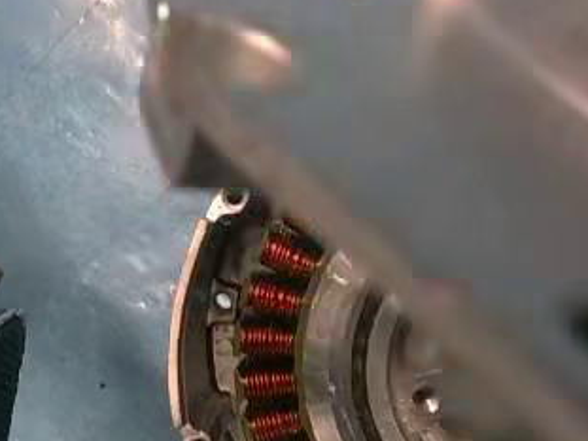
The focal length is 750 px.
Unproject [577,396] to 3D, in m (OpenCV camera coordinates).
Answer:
(0.029, 0.019, 0.084)

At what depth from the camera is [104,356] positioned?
0.485 feet

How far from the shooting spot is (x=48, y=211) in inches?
6.01

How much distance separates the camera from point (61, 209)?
0.152 meters

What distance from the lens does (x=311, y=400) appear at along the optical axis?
4.73 inches

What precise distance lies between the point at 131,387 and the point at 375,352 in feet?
0.175

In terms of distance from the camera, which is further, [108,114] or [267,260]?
[108,114]

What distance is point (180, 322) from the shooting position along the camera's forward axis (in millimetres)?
116

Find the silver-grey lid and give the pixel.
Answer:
[509, 78]

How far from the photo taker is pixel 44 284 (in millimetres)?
151

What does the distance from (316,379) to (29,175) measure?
7.7 centimetres

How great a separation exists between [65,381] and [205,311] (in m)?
0.051

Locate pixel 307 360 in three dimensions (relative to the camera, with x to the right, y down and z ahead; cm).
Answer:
(0.2, 2.3, 12.1)

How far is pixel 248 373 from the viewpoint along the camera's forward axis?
11.9 cm

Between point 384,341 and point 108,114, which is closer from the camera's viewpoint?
point 384,341

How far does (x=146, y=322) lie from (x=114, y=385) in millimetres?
15

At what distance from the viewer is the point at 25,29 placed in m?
0.156
